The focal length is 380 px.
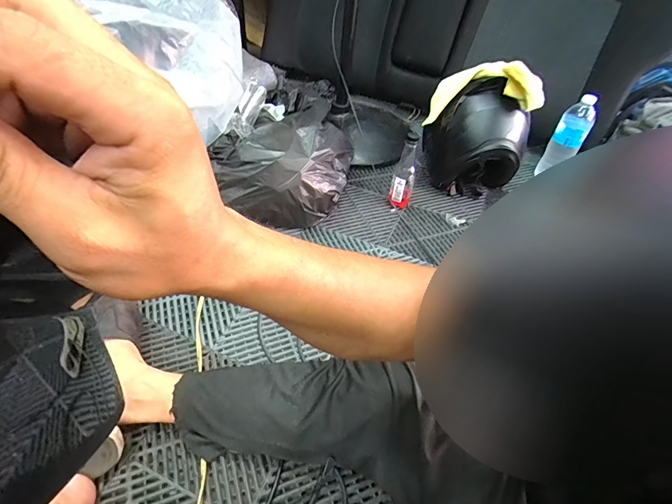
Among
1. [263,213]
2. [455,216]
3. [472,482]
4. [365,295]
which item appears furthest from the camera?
[455,216]

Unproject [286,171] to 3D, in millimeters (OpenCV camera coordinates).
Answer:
(-104, -168, 791)

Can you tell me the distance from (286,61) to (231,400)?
1.33 m

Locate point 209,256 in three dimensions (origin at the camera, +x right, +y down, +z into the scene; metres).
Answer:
(-0.055, 0.002, 0.165)

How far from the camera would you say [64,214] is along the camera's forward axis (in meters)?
0.12

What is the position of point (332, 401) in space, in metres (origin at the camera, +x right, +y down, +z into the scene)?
(-0.005, 0.201, 0.512)

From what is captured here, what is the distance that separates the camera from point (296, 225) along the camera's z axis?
881 mm

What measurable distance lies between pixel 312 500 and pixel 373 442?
13.7 centimetres

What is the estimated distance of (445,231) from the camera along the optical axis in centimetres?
94.6

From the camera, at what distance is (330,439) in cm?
51.0

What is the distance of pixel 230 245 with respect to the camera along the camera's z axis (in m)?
0.18

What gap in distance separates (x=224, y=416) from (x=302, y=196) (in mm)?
459

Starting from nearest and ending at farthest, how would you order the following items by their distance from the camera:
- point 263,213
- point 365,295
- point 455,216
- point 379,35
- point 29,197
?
point 29,197, point 365,295, point 263,213, point 455,216, point 379,35

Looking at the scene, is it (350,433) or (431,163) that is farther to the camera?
(431,163)

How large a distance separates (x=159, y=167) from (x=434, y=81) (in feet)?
3.92

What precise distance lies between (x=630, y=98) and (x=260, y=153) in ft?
3.62

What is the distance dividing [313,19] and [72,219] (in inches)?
50.06

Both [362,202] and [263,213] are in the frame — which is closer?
[263,213]

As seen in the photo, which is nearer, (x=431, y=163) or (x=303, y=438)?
(x=303, y=438)

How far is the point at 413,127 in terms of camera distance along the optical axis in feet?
4.19

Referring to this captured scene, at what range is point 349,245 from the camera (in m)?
0.89

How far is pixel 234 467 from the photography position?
562mm

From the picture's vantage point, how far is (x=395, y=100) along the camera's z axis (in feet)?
4.38
